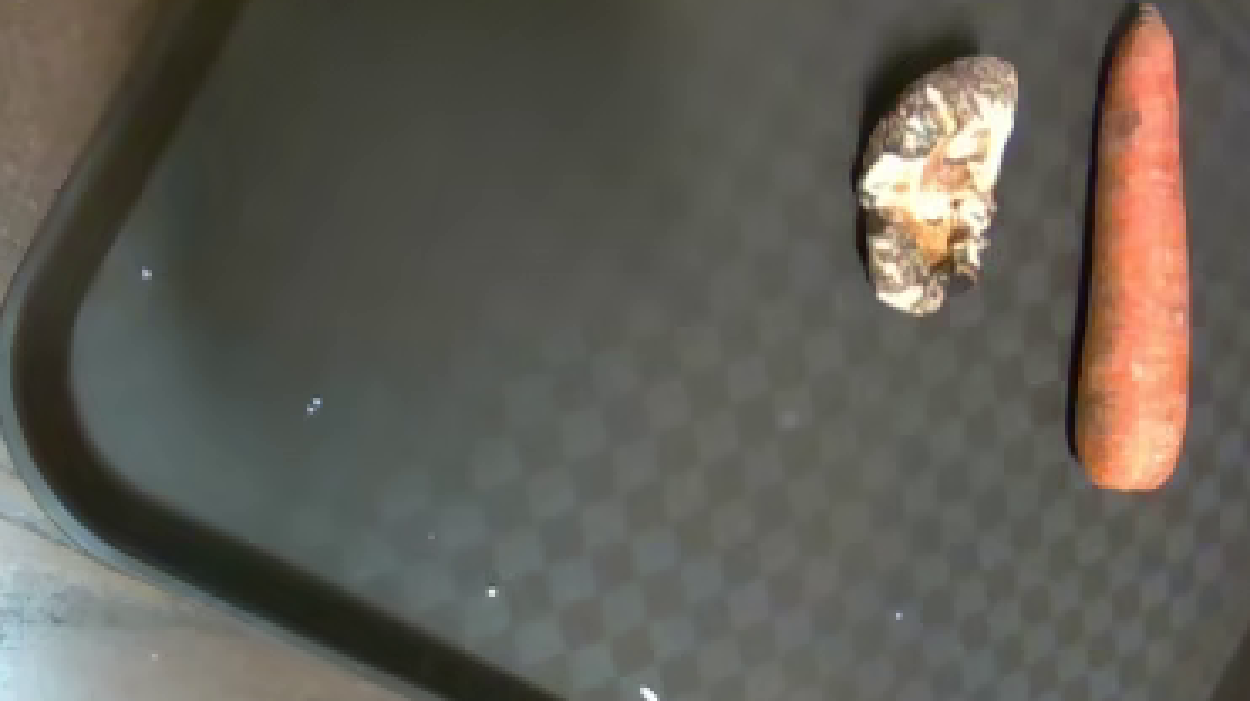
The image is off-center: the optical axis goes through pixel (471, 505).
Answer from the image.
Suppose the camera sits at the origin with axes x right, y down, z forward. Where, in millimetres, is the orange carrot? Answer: (190, -43, 314)
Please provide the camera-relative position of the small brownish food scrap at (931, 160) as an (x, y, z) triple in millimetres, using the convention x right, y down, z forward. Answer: (117, -88, 279)
